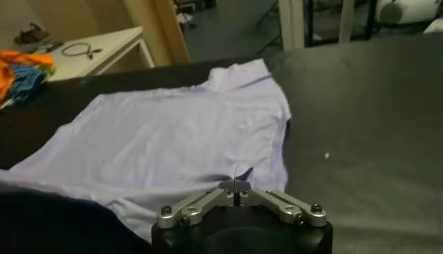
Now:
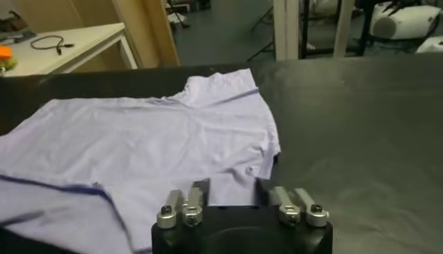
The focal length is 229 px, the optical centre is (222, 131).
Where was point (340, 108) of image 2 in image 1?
[338, 84]
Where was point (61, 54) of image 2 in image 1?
[93, 58]
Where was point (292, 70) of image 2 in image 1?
[299, 57]
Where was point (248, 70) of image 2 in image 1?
[261, 59]
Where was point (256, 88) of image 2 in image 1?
[269, 74]
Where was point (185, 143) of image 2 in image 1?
[216, 119]
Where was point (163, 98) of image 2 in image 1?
[193, 86]
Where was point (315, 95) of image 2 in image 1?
[318, 76]
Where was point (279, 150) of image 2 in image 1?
[291, 118]
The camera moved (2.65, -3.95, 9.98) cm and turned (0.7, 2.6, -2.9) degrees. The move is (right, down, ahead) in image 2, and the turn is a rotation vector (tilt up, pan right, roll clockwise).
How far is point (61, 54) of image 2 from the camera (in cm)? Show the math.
Same point in image 1: (93, 58)
Lens distortion: small
Corrected for the turn = (93, 58) rotated by (-0.7, -2.6, 2.9) degrees = (83, 52)
Disparity in x = 83 - 61 = 22 px
Pixels from centre = 83 - 222 = -139 px
Depth = (focal length · move right - pixels from centre · move ahead) / disparity = (229 · 2.65 - (-139) · 9.98) / 22 = (606.85 - (-1387.22)) / 22 = 1994.07 / 22 = 90.6 cm
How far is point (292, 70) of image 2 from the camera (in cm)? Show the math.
Same point in image 1: (299, 57)
Lens distortion: small
Corrected for the turn = (299, 57) rotated by (-0.7, -2.6, 2.9) degrees = (291, 65)
Disparity in y = 65 - 70 = -5 px, too small to triangulate
Estimated depth ≈ 48.5 cm
